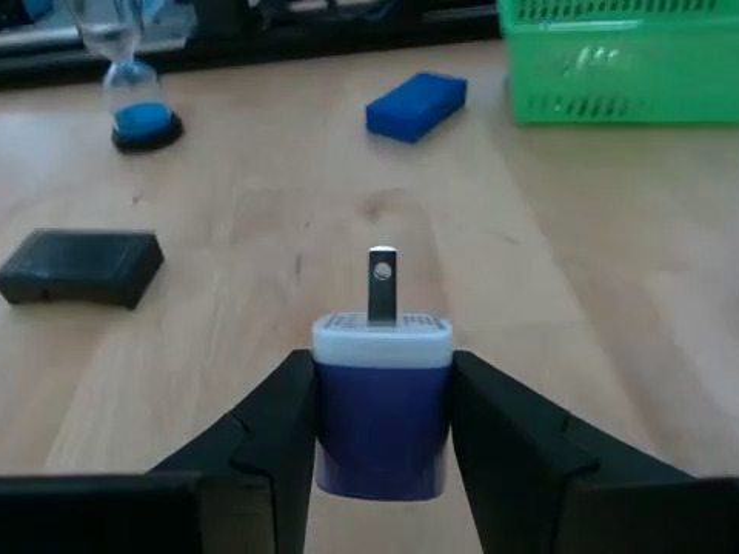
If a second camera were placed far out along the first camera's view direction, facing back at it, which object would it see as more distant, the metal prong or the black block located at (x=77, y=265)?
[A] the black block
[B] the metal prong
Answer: [B]
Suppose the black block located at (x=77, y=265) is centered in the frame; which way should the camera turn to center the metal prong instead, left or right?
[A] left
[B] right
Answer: [B]
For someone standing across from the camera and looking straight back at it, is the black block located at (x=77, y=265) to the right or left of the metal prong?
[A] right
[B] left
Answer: [A]
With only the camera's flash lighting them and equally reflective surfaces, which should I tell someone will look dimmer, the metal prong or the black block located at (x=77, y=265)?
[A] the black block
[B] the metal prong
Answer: [A]
